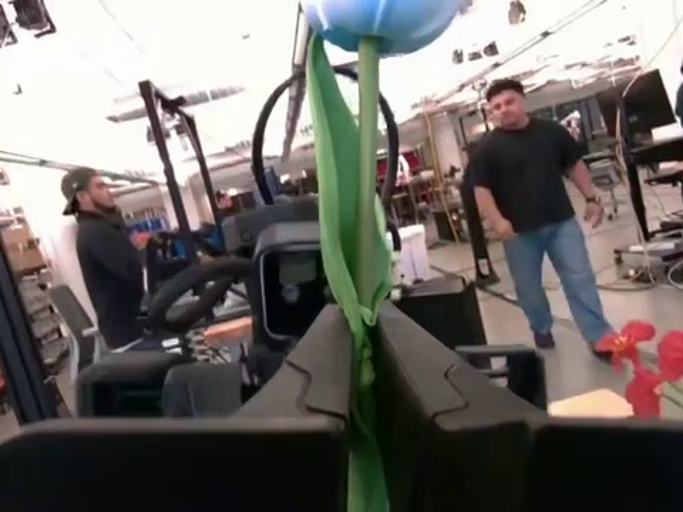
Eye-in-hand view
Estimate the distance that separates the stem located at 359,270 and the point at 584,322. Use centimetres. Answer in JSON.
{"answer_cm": 304.2}
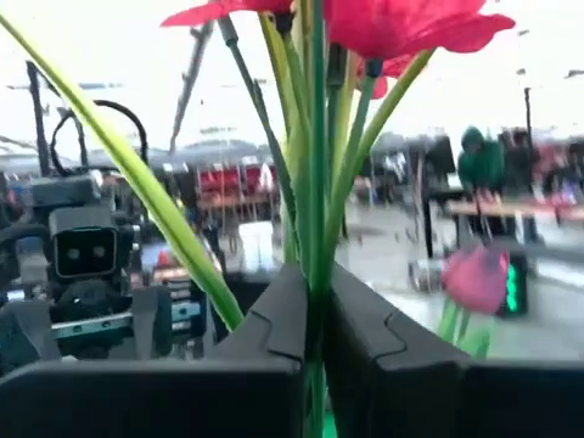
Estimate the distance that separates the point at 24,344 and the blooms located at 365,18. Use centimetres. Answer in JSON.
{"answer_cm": 27.8}
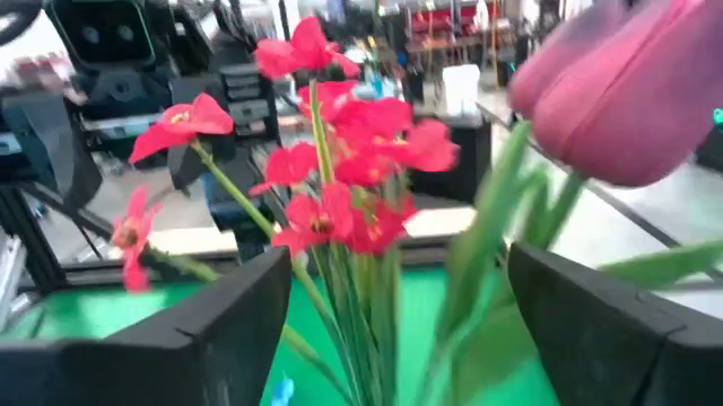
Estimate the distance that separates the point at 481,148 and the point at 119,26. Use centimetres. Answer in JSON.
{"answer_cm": 244.2}
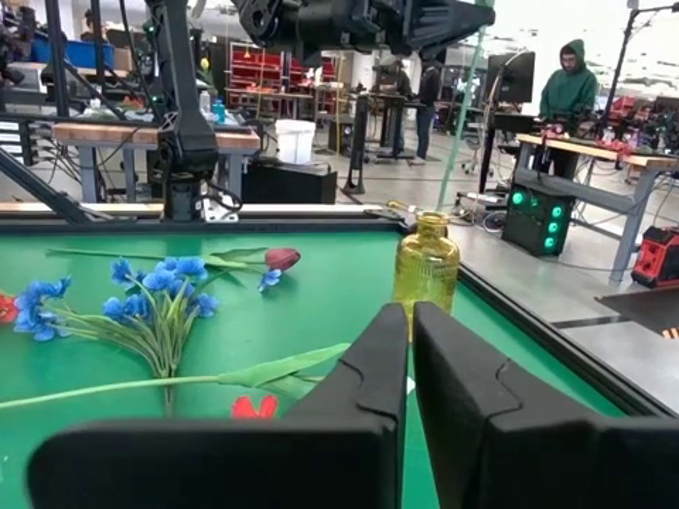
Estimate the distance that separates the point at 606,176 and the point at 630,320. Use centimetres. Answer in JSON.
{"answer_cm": 148.2}
